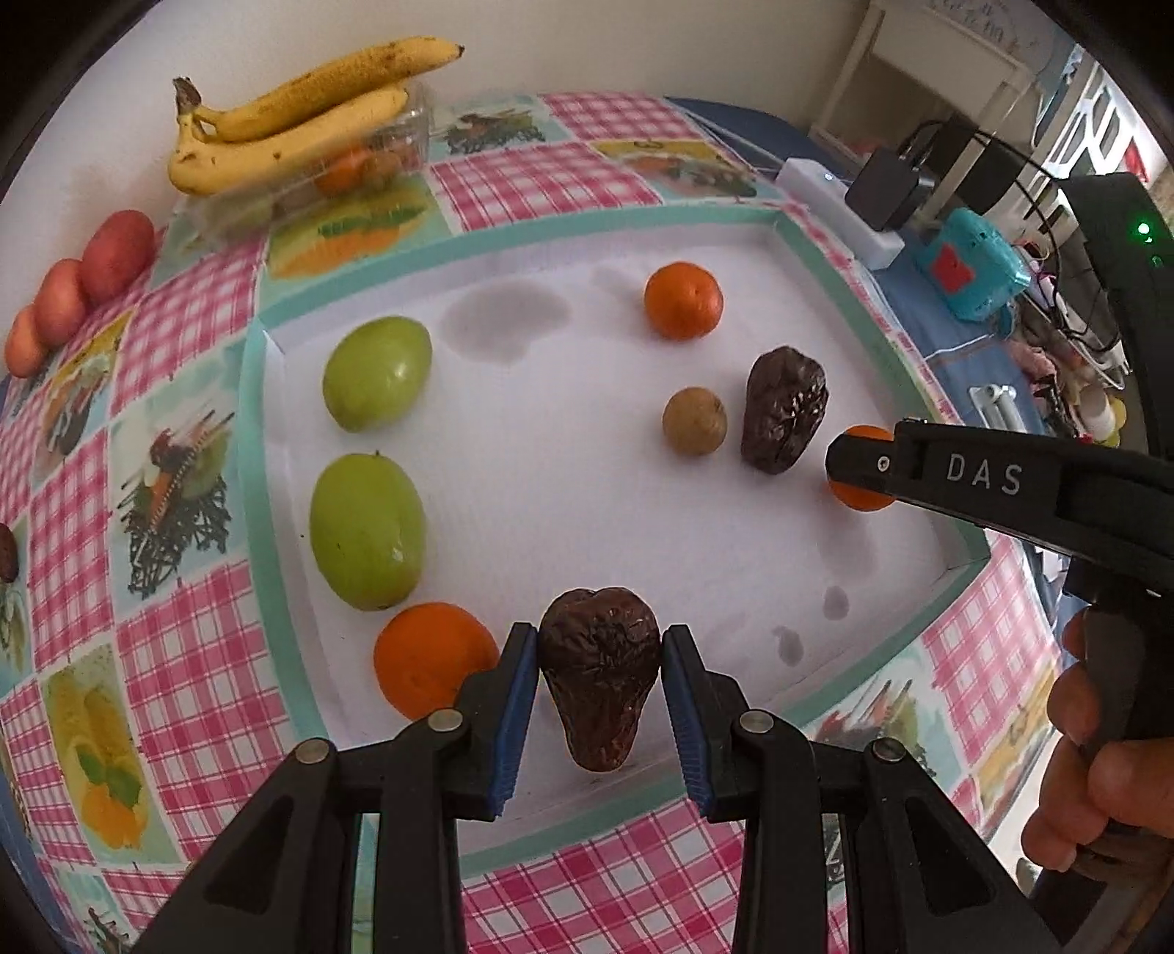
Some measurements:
### Confirm or deny: the dark brown wrinkled avocado at (596,641) is wider than 50mm.
A. Yes B. No
B. No

### Quick one: is the small brown fruit at (695,422) under 40mm wide?
A. No B. Yes
B. Yes

### What's the depth of the small brown fruit at (695,422) in this frame?
A. 490mm B. 872mm C. 155mm D. 275mm
C. 155mm

### What's the distance to the tray at (797,594) from the camera position?
A. 85mm B. 164mm
B. 164mm

### Do you think the dark brown wrinkled avocado at (596,641) or the dark brown fruit at (789,385) is closer to the camera?
A. the dark brown wrinkled avocado B. the dark brown fruit
A. the dark brown wrinkled avocado

